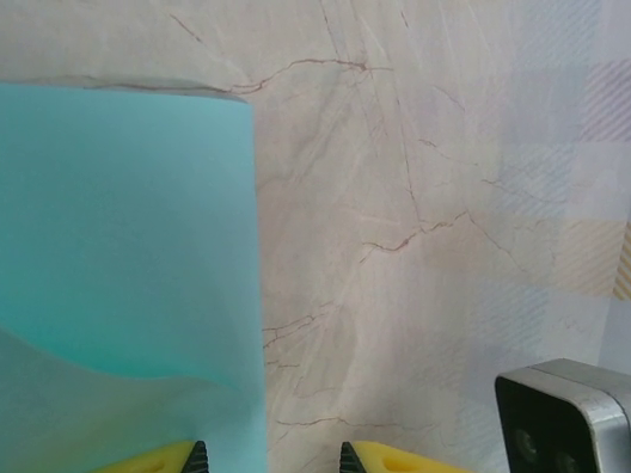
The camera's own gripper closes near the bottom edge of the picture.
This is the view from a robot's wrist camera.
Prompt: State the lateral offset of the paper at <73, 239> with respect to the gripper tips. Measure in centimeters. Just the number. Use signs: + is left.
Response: 3.0

